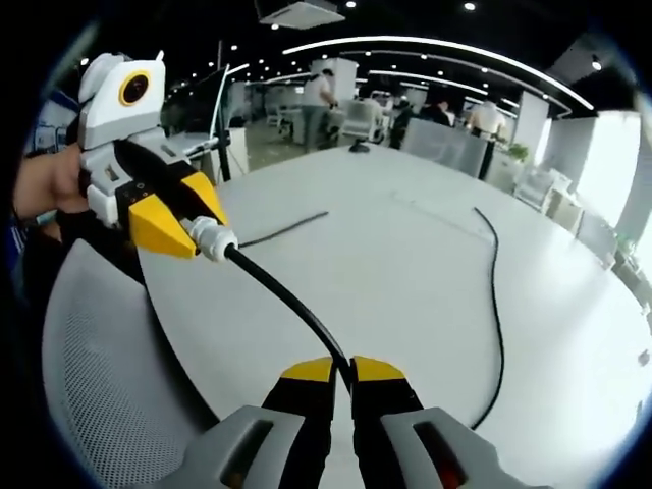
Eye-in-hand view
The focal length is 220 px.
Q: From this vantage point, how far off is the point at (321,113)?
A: Roughly 296.2 centimeters.
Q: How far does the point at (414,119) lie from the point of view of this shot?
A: Roughly 96.0 centimeters from the viewpoint.
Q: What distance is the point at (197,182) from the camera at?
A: It's about 12.0 centimeters away.
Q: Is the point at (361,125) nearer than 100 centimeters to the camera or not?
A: no
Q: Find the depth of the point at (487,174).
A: It's about 229.8 centimeters away.
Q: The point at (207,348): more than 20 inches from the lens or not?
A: no
